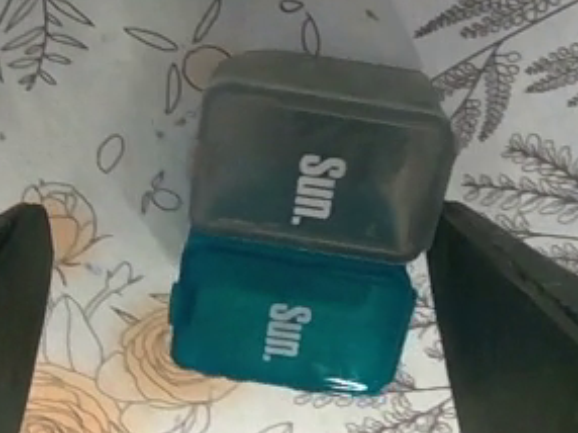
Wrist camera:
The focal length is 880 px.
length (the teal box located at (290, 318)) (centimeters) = 3.9
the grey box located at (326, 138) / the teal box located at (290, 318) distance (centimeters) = 3.3
